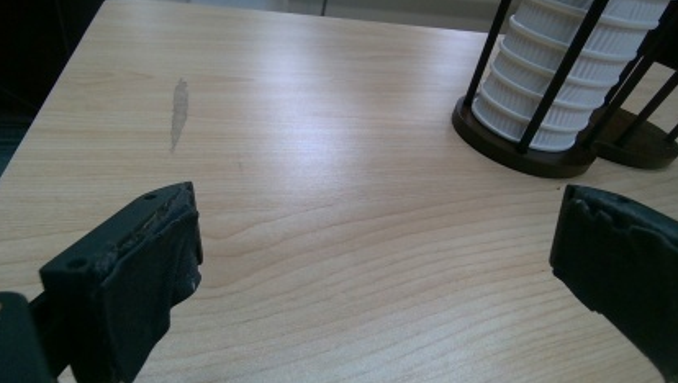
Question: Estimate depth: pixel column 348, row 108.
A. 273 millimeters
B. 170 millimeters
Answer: A.

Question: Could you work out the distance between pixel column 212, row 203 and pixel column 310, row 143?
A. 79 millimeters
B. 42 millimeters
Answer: A.

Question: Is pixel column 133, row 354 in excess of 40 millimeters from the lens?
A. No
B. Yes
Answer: B.

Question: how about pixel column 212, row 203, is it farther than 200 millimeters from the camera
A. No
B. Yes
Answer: A.

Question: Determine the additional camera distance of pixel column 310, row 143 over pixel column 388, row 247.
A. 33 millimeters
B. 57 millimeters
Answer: B.

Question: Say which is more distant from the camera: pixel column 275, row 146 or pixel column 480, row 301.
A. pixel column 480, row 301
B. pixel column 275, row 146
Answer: B.

